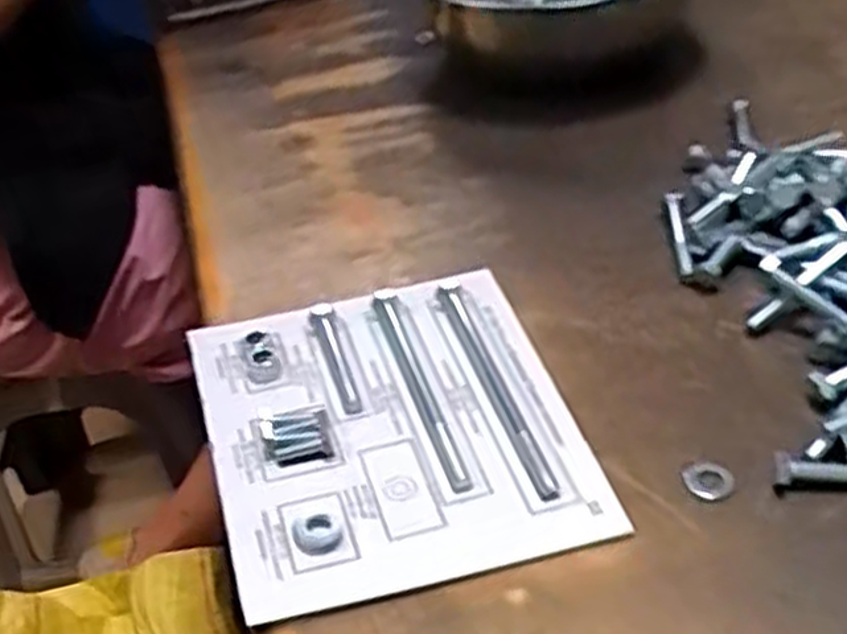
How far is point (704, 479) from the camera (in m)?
0.501
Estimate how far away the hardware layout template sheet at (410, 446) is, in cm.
54.8
